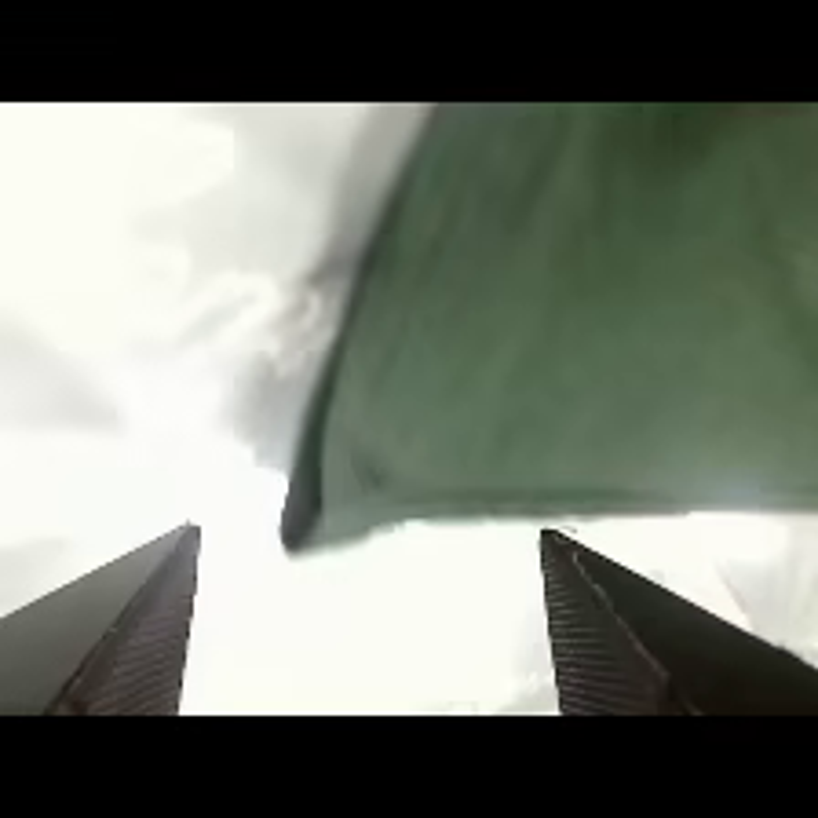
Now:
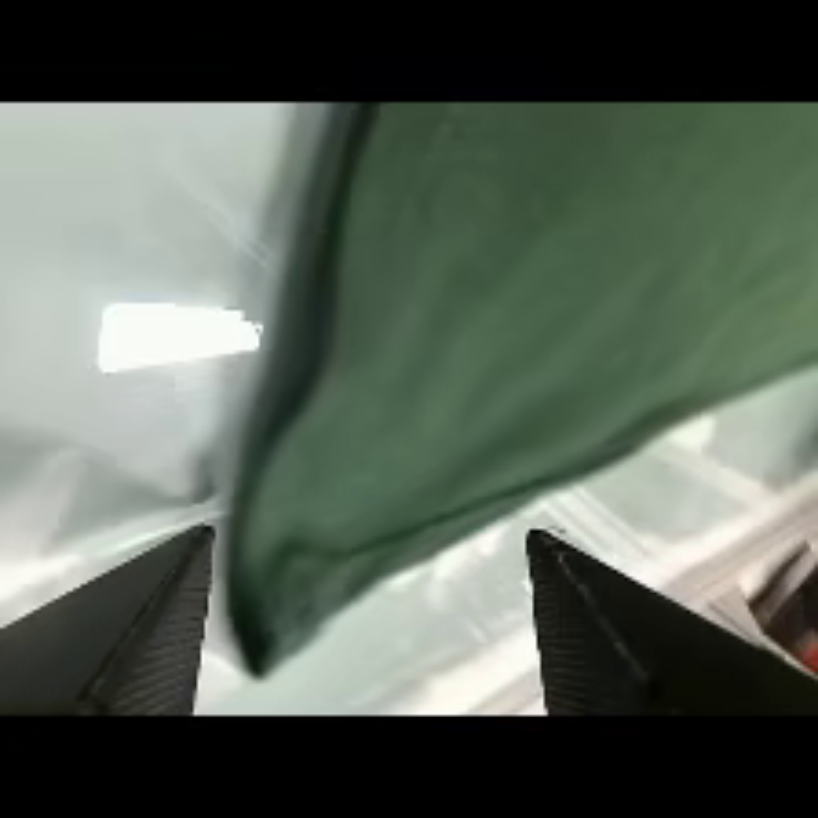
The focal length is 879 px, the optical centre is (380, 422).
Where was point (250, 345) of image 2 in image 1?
moved
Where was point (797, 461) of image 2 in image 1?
out of view
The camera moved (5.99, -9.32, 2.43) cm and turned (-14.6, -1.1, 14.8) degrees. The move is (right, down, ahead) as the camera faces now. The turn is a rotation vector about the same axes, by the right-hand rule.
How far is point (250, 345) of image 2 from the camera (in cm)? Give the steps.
Match in image 1: it moved, so can't triangulate
Depth ≈ 15.9 cm
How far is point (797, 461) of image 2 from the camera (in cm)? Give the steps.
Match in image 1: out of view, so can't triangulate
Depth ≈ 49.6 cm
